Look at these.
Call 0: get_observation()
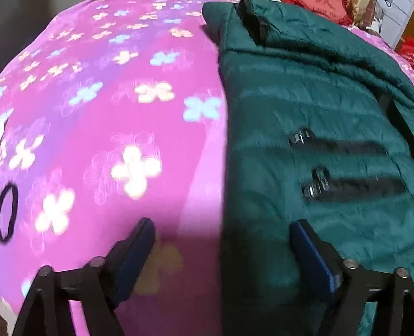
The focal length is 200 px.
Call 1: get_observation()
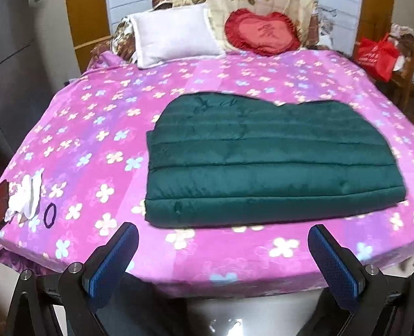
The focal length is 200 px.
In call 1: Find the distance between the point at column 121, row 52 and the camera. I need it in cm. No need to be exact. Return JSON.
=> {"answer_cm": 90}
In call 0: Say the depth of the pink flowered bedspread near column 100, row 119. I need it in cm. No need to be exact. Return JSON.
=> {"answer_cm": 17}
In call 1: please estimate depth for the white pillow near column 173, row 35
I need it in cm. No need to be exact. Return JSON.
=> {"answer_cm": 81}
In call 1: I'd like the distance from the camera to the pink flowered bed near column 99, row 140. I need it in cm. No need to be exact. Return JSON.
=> {"answer_cm": 45}
